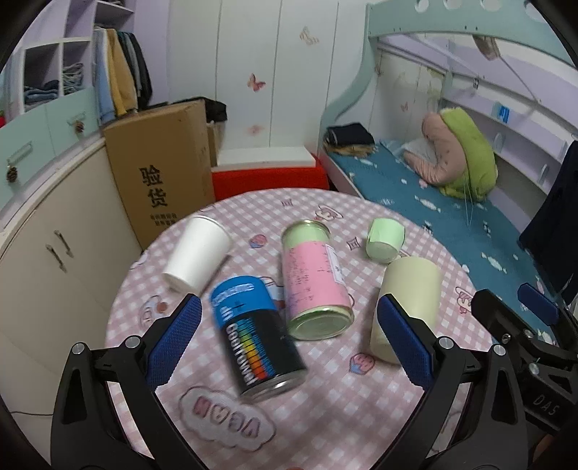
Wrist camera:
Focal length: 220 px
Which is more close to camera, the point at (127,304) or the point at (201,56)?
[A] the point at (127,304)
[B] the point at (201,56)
A
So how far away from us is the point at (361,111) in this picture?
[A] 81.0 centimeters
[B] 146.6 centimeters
B
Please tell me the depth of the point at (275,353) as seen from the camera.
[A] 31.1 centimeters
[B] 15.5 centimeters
B
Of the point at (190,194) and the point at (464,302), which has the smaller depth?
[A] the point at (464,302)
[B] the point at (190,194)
A
